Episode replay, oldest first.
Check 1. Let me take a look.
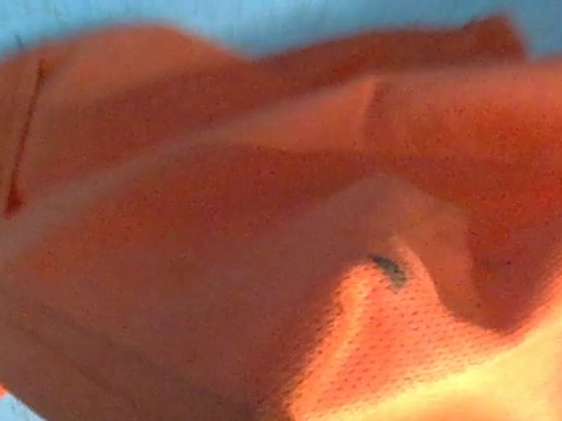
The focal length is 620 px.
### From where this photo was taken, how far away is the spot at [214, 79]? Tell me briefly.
Around 29.1cm.

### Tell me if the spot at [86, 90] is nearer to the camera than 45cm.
Yes.

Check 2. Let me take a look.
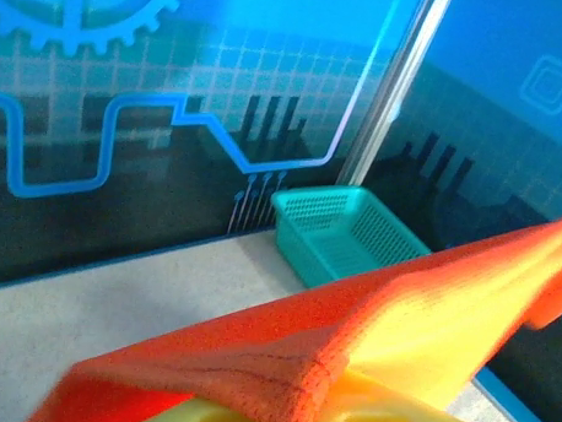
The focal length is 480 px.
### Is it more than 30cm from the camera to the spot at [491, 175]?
Yes.

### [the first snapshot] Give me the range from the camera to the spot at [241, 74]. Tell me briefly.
About 29.5cm from the camera.

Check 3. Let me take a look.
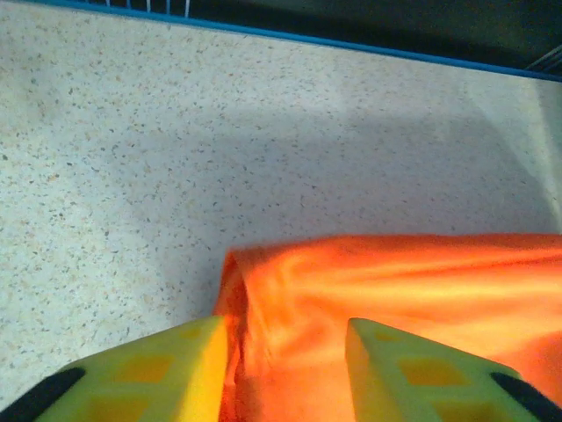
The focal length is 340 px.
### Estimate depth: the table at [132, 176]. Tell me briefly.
About 29.3cm.

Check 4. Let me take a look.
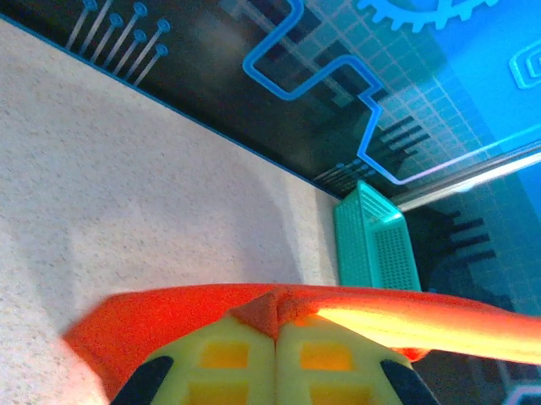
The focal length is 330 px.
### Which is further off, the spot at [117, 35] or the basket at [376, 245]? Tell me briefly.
the basket at [376, 245]

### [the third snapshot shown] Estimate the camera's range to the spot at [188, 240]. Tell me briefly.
I'd say 29.7cm.

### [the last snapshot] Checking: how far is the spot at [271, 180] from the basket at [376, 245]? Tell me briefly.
Roughly 43.2cm in a straight line.

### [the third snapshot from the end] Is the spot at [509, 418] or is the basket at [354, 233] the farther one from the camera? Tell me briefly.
The basket at [354, 233] is the more distant one.

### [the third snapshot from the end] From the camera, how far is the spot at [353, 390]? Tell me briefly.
I'd estimate 7.6cm.

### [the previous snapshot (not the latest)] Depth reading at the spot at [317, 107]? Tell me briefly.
36.9cm.

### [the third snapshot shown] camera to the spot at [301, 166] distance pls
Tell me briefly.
34.8cm, roughly.

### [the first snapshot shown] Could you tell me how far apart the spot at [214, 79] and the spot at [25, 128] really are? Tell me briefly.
I'd say 8.9cm.

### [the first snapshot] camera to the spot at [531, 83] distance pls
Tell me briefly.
Approximately 23.0cm.

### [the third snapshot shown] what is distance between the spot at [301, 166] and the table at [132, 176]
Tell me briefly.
They're about 15.9cm apart.

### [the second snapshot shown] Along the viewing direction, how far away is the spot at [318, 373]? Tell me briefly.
The spot at [318, 373] sits about 7.7cm away.

